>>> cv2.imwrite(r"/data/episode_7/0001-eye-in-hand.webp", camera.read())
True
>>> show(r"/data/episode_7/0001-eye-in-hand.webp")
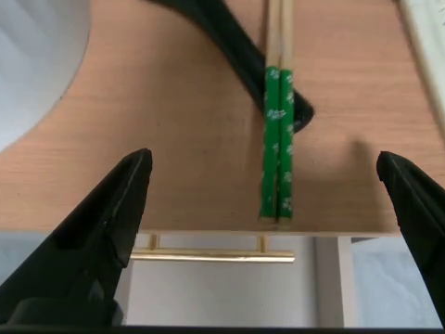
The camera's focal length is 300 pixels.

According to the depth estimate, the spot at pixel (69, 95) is 182 mm from the camera.
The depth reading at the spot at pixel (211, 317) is 503 mm.
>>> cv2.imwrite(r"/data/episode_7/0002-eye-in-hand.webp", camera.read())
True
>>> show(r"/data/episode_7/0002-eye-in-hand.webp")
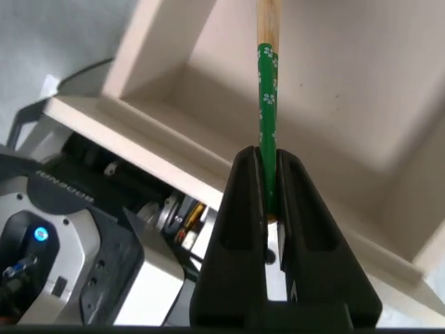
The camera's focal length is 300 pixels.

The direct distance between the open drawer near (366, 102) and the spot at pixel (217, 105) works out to 199 mm.
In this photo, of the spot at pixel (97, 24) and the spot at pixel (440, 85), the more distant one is the spot at pixel (97, 24).
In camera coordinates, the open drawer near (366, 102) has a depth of 384 mm.
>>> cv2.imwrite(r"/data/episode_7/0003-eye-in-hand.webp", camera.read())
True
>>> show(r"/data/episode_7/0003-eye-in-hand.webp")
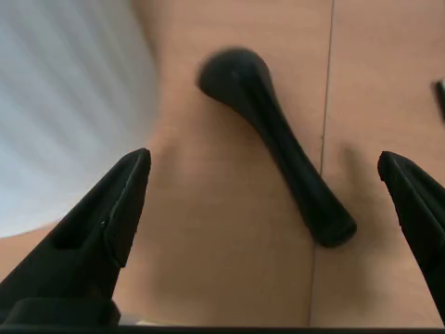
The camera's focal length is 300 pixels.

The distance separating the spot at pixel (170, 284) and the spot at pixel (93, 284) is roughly 91 mm.
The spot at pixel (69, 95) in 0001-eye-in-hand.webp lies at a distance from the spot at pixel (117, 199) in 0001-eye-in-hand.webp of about 119 mm.
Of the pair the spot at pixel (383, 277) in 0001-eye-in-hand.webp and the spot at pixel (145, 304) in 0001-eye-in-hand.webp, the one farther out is the spot at pixel (383, 277) in 0001-eye-in-hand.webp.
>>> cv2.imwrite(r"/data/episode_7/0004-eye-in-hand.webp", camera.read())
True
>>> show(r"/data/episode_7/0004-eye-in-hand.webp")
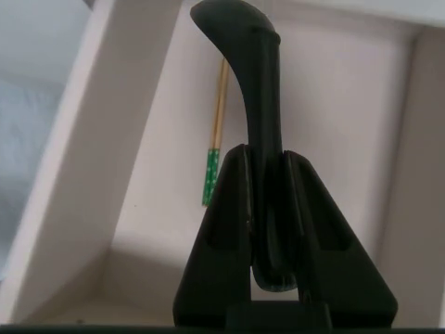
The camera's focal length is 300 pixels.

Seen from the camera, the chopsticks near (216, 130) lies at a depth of 397 mm.
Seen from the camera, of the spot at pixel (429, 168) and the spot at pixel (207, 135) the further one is the spot at pixel (207, 135).
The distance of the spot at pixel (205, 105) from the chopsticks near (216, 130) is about 39 mm.
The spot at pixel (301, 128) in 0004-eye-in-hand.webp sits 380 mm from the camera.
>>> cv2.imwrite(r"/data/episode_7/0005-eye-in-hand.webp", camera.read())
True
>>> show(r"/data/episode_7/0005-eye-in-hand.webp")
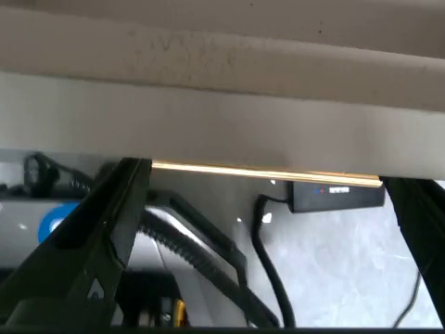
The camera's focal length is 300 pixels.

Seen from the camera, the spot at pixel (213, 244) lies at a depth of 440 mm.
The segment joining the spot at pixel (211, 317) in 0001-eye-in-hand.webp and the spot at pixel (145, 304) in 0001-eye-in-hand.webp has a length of 111 mm.
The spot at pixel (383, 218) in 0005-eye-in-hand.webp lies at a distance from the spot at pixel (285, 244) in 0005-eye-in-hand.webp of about 251 mm.
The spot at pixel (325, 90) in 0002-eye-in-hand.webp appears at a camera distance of 392 mm.
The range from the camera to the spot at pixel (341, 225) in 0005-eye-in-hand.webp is 723 mm.
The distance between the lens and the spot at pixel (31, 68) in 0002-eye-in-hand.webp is 883 mm.
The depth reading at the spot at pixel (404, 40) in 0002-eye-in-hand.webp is 359 mm.
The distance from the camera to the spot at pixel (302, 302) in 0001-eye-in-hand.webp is 486 mm.
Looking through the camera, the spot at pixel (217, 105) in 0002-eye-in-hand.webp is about 420 mm away.
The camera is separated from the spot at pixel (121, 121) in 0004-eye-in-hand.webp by 367 mm.
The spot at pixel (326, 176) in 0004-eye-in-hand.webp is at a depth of 367 mm.
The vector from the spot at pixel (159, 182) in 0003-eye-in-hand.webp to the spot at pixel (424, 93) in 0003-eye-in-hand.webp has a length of 187 mm.
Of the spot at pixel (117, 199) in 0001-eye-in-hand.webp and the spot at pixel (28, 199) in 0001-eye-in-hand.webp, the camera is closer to the spot at pixel (117, 199) in 0001-eye-in-hand.webp.
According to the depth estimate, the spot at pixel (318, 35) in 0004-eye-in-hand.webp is 389 mm from the camera.
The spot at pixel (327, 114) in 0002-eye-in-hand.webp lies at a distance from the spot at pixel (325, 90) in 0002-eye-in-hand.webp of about 32 mm.
